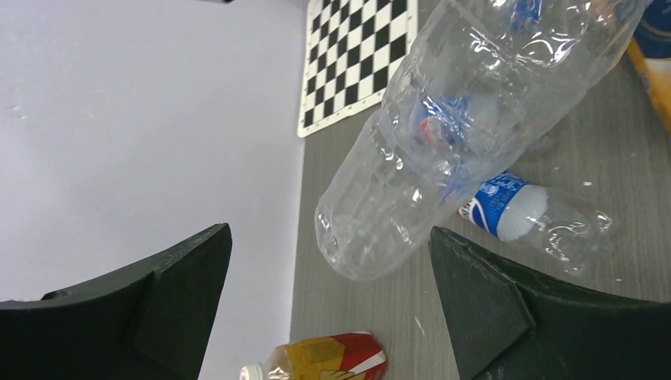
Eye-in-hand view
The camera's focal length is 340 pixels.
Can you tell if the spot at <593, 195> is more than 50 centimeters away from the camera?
No
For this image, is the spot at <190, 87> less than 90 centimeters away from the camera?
Yes
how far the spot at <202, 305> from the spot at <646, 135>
33.4 centimeters
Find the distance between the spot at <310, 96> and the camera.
73.4 centimeters
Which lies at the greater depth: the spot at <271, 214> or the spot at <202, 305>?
The spot at <271, 214>
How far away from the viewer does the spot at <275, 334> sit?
67.9 centimeters
